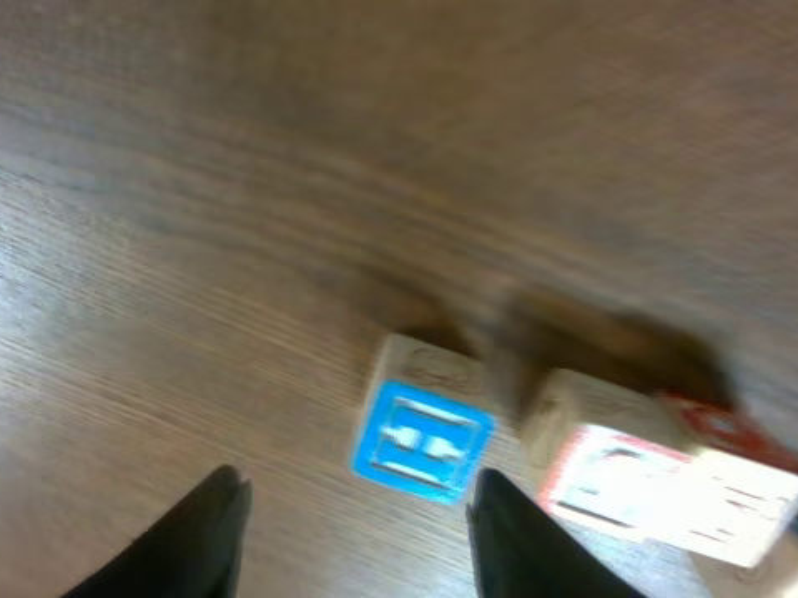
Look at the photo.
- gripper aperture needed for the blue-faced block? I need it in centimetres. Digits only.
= 3.1
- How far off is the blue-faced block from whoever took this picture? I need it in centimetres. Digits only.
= 13.3
